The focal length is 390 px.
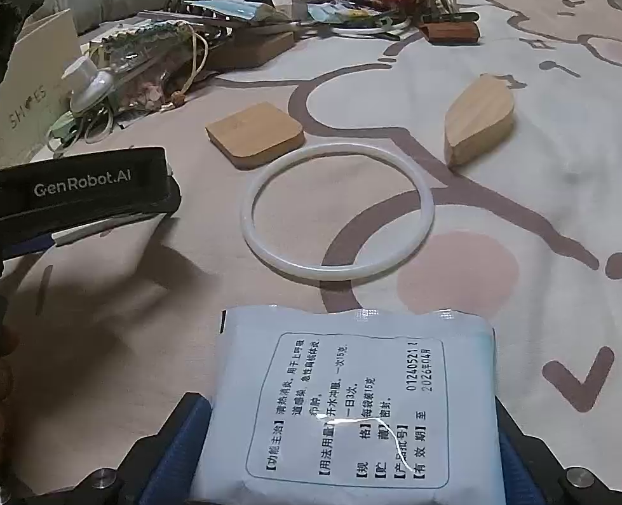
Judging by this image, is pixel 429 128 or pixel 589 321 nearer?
pixel 589 321

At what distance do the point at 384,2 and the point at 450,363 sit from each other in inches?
13.69

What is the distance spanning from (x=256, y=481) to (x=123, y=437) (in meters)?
0.059

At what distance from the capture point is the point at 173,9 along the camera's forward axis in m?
0.328

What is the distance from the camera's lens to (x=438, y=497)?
0.237 feet

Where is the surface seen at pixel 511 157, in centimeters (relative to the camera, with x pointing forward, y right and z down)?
(17.5, 9.9, -5.0)

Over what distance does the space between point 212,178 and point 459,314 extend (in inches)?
5.53

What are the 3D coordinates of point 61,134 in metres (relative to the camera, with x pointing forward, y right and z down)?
(0.321, -0.247, -0.122)

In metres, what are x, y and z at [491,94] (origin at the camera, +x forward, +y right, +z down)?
(0.193, 0.099, -0.092)

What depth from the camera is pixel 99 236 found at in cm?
19.0

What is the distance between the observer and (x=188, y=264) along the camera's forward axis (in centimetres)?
16.2

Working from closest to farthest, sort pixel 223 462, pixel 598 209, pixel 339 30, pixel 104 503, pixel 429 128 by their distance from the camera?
pixel 104 503, pixel 223 462, pixel 598 209, pixel 429 128, pixel 339 30

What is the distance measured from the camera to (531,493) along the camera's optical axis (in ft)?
0.200

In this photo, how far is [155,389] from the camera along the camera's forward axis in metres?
0.124

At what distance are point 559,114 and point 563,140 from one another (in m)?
0.032

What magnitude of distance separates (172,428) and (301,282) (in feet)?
0.243

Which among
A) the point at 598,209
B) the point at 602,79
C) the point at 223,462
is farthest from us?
the point at 602,79

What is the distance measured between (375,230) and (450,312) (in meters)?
0.050

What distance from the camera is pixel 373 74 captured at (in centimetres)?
25.5

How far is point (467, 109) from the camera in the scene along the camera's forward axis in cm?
18.4

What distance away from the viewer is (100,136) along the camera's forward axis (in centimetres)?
28.3

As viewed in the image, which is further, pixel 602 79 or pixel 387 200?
pixel 602 79
